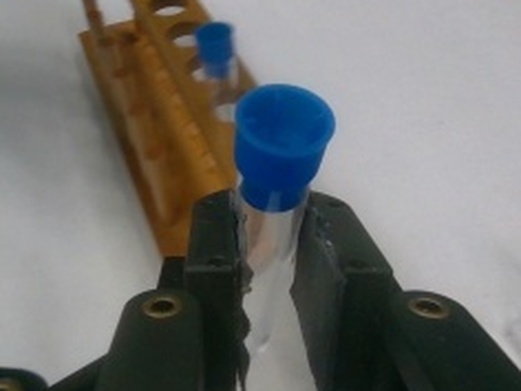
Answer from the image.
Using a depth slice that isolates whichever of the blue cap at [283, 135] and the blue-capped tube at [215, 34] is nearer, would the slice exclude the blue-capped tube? yes
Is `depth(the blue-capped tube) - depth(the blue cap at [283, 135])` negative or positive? positive
